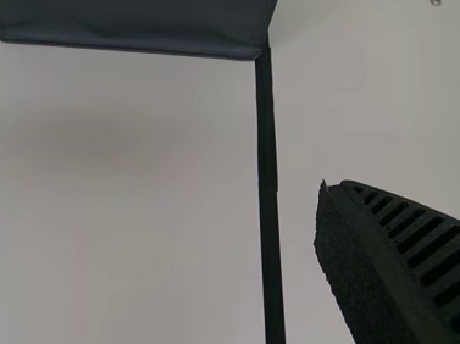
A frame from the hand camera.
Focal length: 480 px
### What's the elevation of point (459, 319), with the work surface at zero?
0.363 m

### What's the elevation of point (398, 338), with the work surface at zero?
0.358 m

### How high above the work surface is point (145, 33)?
0.022 m

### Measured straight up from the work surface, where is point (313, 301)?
0.000 m

